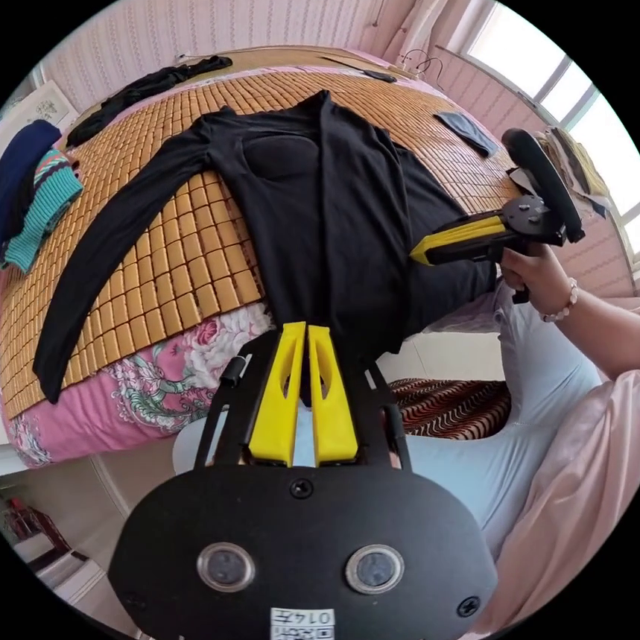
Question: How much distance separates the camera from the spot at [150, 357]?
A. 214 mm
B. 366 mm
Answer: A

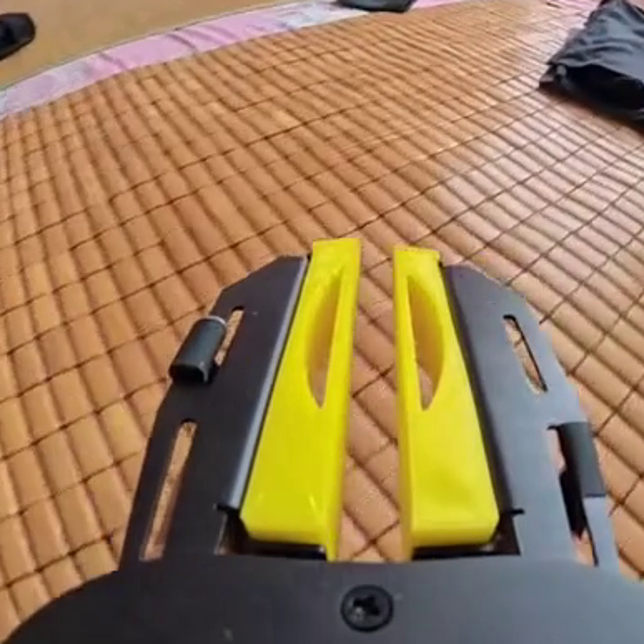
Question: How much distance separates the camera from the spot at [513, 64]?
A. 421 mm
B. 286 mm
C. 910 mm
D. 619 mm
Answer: D

